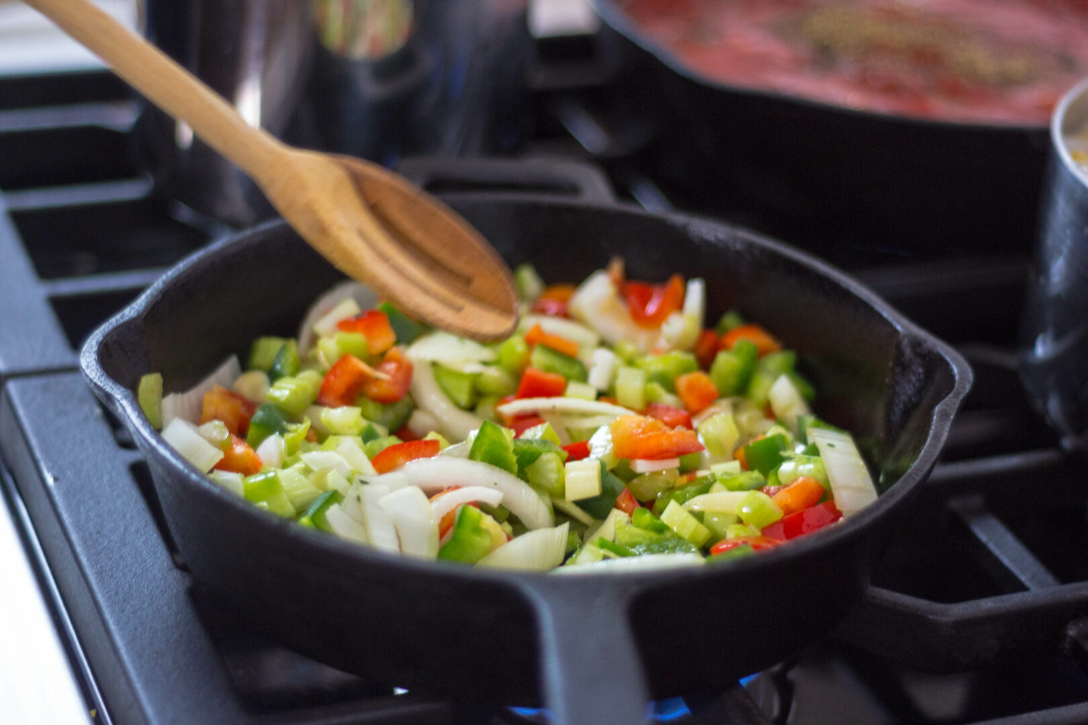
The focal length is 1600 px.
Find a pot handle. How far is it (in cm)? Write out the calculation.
Location: (510, 176)
Edges: (397, 170), (610, 185)
Apparent size = √((610 - 397)² + (185 - 170)²) = 214 px
Actual size ≈ 9.5 cm
Depth = focal length · actual size / apparent size = 1600 · 9.5 / 214 = 71.0 cm
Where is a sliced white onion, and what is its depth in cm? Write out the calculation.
Location: (472, 476)
Edges: (372, 476), (551, 511)
Apparent size = √((551 - 372)² + (511 - 476)²) = 182 px
Actual size ≈ 6.2 cm
Depth = focal length · actual size / apparent size = 1600 · 6.2 / 182 = 54.5 cm
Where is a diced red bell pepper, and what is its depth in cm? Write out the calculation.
Location: (651, 439)
Edges: (612, 433), (702, 446)
Apparent size = √((702 - 612)² + (446 - 433)²) = 91 px
Actual size ≈ 3.3 cm
Depth = focal length · actual size / apparent size = 1600 · 3.3 / 91 = 58.0 cm
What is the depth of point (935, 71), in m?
0.84
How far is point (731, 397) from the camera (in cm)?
65.3
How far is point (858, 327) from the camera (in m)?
0.61
